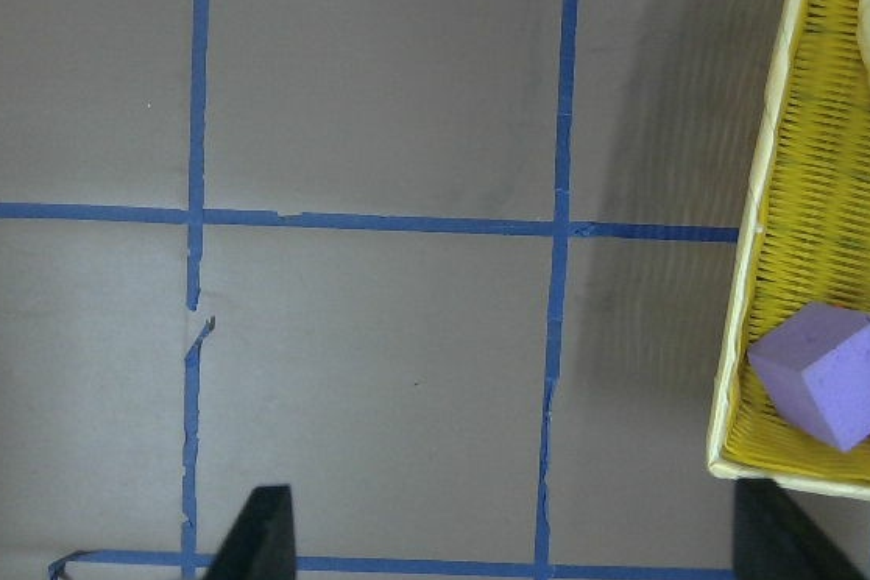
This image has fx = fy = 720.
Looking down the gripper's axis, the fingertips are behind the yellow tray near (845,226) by 32.9 cm.
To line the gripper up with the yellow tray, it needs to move 24.5 cm to the right.
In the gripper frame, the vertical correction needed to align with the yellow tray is 3.1 cm up.
